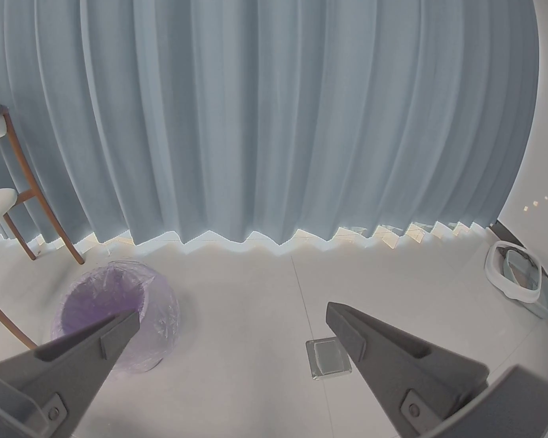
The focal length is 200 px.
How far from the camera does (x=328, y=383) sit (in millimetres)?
446

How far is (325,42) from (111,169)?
30.99 inches

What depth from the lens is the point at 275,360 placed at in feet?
1.614

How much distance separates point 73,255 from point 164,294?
60.1cm

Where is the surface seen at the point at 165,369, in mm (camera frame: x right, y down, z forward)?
(-276, 417, 425)

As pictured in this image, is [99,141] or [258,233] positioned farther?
[258,233]

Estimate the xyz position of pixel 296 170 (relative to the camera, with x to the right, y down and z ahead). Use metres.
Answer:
(0.075, -0.157, 0.666)

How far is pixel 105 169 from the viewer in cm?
61.2

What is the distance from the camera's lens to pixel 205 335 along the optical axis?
0.530m

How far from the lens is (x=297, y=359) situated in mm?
496

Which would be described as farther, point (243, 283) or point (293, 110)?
point (243, 283)

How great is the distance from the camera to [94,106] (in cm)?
41.4

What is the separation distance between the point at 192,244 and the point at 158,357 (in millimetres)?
511

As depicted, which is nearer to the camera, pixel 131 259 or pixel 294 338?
pixel 294 338

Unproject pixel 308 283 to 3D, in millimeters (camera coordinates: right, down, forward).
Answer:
(122, 225, 704)

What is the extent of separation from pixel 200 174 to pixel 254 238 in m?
0.356

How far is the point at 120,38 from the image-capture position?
1.147 feet

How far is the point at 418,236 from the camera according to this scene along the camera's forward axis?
91.0 cm

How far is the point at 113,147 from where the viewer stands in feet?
1.703

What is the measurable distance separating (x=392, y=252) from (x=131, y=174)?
1.092 m

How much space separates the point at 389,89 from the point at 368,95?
0.074 metres
